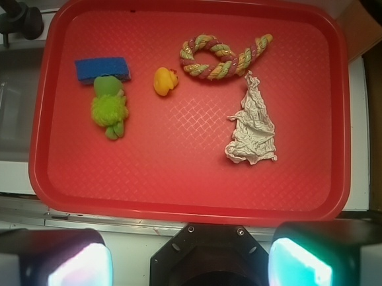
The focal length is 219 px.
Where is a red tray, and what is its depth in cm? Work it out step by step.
Position in the image: (188, 191)
Edge pixels: (35, 113), (349, 113)
Size in the image = 349 - 35 = 314 px
Actual size ≈ 42.0 cm
Distance = focal length * actual size / size in the image = 219 * 42.0 / 314 = 29.3 cm
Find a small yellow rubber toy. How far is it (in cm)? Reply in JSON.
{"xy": [164, 80], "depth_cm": 26.8}
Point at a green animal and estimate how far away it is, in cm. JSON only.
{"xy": [109, 107], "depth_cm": 26.4}
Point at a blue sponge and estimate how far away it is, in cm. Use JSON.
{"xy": [102, 68], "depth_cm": 28.0}
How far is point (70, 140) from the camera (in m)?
0.294
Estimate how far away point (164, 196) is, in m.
0.285
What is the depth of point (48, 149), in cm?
29.4
